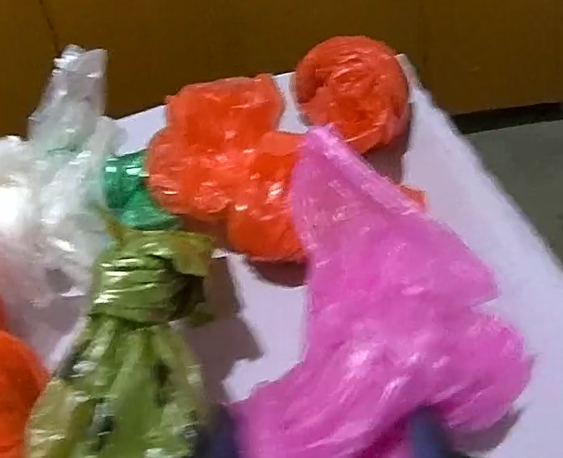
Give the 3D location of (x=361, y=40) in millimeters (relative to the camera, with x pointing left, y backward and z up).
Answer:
(-43, -263, 108)

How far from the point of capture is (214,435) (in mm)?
99

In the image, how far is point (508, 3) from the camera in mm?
953

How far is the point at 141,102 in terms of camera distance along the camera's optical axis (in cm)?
101.1

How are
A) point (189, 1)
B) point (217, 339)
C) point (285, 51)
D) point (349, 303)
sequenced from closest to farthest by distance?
point (349, 303) → point (217, 339) → point (189, 1) → point (285, 51)

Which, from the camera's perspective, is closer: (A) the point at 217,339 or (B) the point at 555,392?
(B) the point at 555,392

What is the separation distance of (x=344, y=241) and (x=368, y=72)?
0.451 feet

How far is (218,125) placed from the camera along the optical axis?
20.9 cm

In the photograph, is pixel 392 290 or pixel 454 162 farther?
pixel 454 162

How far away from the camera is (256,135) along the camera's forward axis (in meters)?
0.205

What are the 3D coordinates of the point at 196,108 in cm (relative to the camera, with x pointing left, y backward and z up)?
(3.8, -21.2, 5.4)

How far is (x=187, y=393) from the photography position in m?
0.138

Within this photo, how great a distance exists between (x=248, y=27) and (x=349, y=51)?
76.9cm

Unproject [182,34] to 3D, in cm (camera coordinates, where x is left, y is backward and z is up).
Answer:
(20.2, -93.5, 39.7)

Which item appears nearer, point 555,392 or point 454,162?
point 555,392

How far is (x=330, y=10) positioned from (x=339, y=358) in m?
0.971

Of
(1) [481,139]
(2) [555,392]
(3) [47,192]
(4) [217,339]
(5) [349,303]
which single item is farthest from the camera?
(1) [481,139]

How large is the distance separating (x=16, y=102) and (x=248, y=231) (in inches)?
38.65

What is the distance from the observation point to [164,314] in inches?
5.70

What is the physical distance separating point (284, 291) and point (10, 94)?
0.993 meters

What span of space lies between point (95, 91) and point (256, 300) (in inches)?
6.21

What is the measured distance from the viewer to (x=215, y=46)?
3.154 feet

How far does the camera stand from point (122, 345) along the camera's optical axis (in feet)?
0.453
